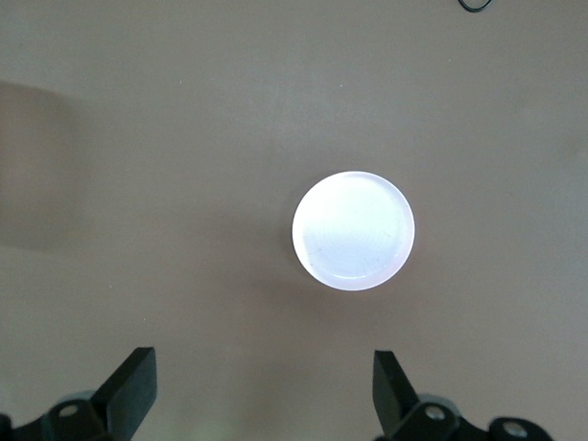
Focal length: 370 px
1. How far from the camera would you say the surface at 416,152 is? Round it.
about 56 centimeters
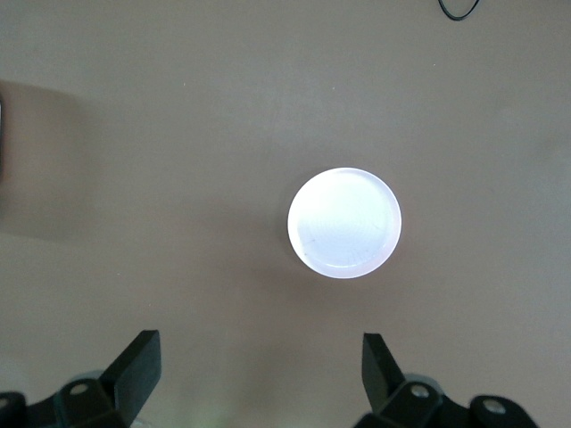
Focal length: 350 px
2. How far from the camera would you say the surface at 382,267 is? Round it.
about 59 centimeters
